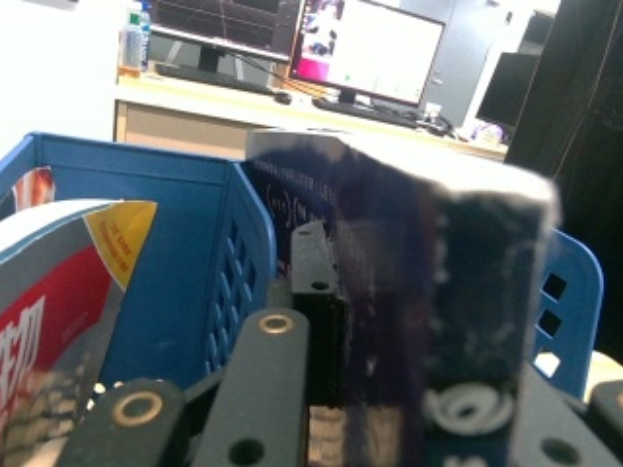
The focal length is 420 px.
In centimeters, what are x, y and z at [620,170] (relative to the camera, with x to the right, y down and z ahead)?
(104.0, -21.4, 144.6)

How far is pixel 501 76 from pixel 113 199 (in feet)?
8.063

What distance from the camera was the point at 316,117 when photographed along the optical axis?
1.464m

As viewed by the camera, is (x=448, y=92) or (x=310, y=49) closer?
(x=310, y=49)

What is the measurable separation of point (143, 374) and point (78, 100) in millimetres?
1194

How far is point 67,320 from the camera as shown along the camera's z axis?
0.165m

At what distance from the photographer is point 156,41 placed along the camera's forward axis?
1.712 m

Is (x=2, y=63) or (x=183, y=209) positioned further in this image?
(x=2, y=63)

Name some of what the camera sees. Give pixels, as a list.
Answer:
- held magazine [429,292]

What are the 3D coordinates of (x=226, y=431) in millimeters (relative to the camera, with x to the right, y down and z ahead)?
(-10, 24, 52)

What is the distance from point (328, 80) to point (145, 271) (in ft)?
5.595

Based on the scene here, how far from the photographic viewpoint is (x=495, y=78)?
229.6cm

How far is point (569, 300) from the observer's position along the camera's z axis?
8.48 inches

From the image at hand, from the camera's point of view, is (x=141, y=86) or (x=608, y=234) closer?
(x=141, y=86)

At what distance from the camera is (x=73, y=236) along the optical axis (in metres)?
0.145

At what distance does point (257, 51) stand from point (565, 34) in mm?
1057

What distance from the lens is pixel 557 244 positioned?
0.223 meters

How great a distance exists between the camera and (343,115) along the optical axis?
1618mm
